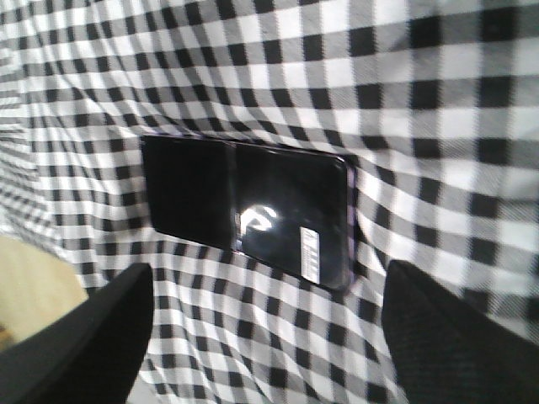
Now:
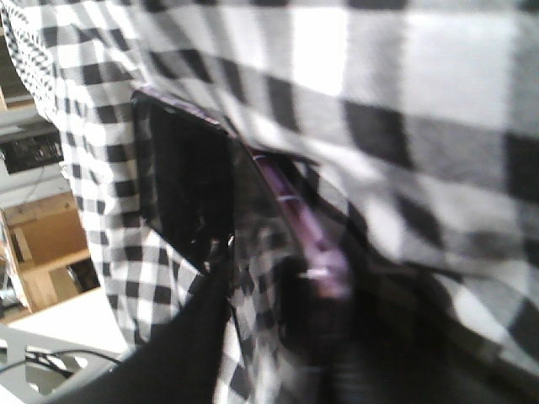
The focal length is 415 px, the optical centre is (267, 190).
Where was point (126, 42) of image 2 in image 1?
[121, 91]
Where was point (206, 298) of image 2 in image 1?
on the gripper
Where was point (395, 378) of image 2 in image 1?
on the gripper
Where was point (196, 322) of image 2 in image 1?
on the gripper
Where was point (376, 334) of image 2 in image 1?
on the gripper
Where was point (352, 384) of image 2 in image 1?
on the gripper
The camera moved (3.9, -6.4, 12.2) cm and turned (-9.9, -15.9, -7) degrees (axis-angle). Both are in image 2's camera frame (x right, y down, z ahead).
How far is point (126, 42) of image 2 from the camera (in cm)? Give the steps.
Same point in image 1: (121, 91)
Lens distortion: small
Without the rotation = (121, 91) rotated by (9.9, 15.9, 7) degrees = (254, 8)
Disparity in x = 254 - 126 = 128 px
Pixels from centre = 254 - 267 = -13 px
Depth = (focal length * move right - pixels from centre * move ahead) / disparity = (415 * 3.9 - (-13) * 12.2) / 128 = (1618.5 - (-158.6)) / 128 = 1777.1 / 128 = 13.9 cm
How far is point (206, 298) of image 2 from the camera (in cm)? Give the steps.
Same point in image 1: it moves with the camera, so can't triangulate
Depth ≈ 9.2 cm
